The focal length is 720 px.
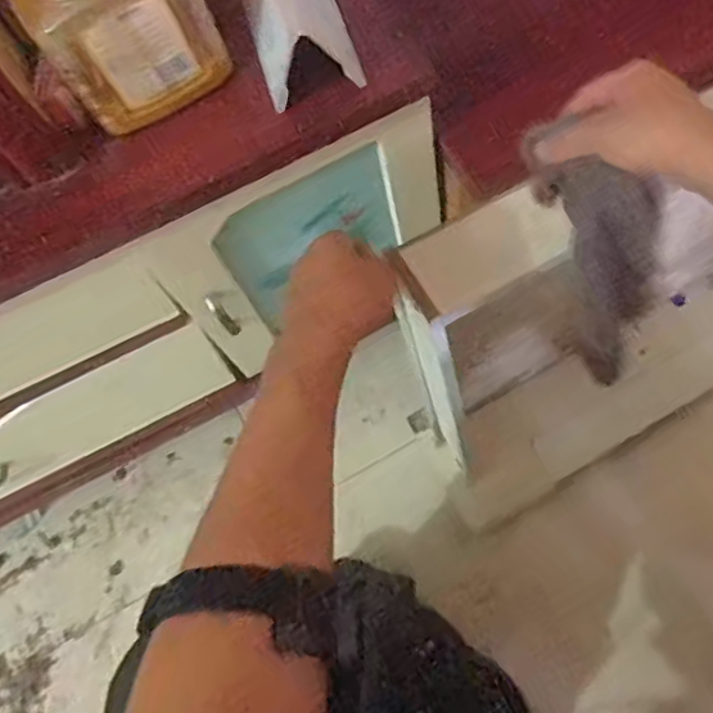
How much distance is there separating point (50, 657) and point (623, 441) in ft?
2.203

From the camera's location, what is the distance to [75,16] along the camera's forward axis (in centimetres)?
43.8

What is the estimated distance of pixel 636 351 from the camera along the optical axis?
2.846 ft

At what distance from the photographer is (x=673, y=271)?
88.0 centimetres

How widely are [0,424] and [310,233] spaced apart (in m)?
0.348

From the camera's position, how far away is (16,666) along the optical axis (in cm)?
87.3

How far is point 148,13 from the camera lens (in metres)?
0.454

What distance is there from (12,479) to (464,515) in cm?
45.5

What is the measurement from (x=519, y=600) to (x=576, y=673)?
0.275 ft

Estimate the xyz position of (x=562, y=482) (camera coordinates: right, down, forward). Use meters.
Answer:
(0.235, 0.136, 0.829)

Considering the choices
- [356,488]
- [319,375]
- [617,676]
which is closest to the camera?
[319,375]

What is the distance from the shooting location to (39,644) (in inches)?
34.66

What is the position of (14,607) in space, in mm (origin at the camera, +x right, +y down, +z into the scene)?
(-369, 264, 892)

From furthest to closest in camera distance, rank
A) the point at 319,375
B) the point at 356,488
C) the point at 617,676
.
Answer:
the point at 356,488 → the point at 617,676 → the point at 319,375

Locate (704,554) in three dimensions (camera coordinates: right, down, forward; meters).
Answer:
(0.390, 0.214, 0.814)

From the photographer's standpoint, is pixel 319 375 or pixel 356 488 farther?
pixel 356 488

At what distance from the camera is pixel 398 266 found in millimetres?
568

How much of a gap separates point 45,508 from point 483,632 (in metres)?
0.526

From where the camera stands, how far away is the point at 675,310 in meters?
0.894

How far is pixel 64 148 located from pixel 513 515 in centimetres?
57.2

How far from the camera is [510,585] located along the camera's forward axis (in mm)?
785
